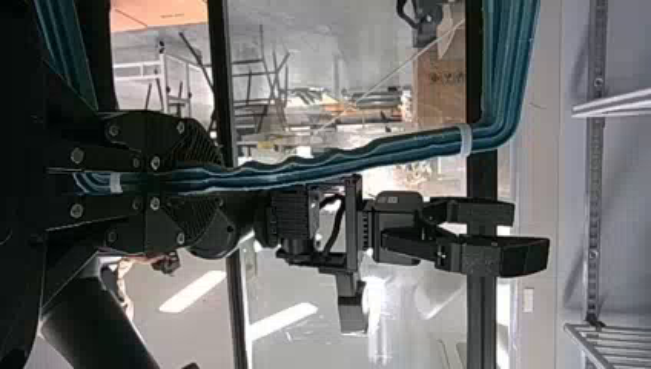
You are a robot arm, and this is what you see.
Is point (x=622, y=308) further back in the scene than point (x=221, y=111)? no
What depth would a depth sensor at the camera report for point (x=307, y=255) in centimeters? 37.3
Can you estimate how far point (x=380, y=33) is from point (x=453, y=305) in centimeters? 52.6
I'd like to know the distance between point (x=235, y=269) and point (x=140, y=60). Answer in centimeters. 161.6
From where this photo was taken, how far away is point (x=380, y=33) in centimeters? 62.3
